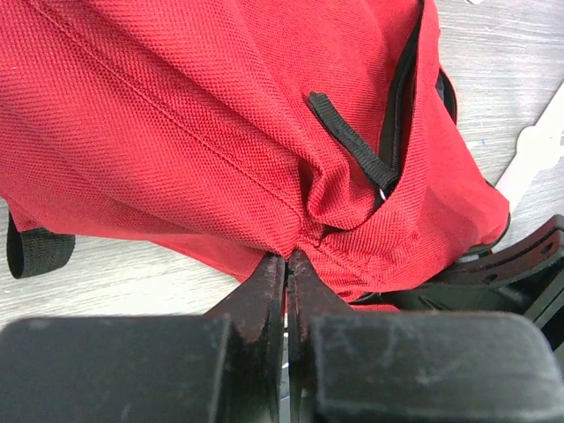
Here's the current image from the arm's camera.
distance camera the point at (x=27, y=288)
(A) 16.8 centimeters
(B) 11.2 centimeters
(C) 25.4 centimeters
C
Next: the point at (x=559, y=163) or the point at (x=111, y=273), which is closer to the camera?
(A) the point at (x=559, y=163)
(B) the point at (x=111, y=273)
B
Going by depth from the camera, is the point at (x=509, y=92) the nearer one relative to the point at (x=293, y=250)?
(A) Yes
(B) No
B
The point at (x=429, y=393) and the point at (x=161, y=256): which of them is farther from the lens?
(A) the point at (x=161, y=256)
(B) the point at (x=429, y=393)
A
Calculate the distance from the point at (x=429, y=393) to the point at (x=111, y=273).
(A) 57.6 centimeters
(B) 82.2 centimeters
(C) 40.4 centimeters
(D) 28.3 centimeters
D
Now find how far the point at (x=293, y=250) is from the point at (x=27, y=288).
(A) 45.9 centimeters
(B) 21.0 centimeters
(C) 99.9 centimeters
(D) 9.7 centimeters
B
